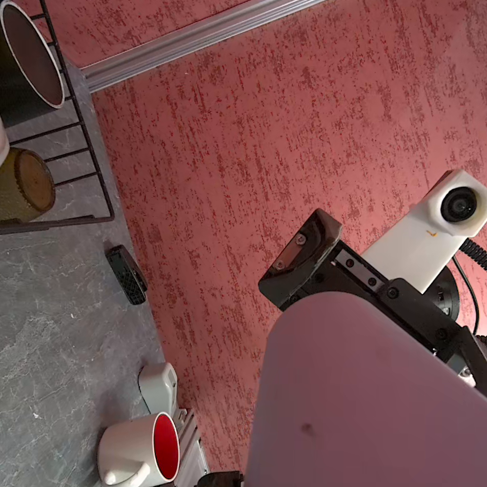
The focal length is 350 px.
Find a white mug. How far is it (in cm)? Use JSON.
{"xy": [140, 444], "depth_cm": 43.4}
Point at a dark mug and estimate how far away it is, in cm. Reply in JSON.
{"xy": [17, 74], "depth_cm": 28.4}
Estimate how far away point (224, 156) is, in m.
0.760
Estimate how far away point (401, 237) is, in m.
0.245
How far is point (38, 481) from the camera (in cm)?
35.0
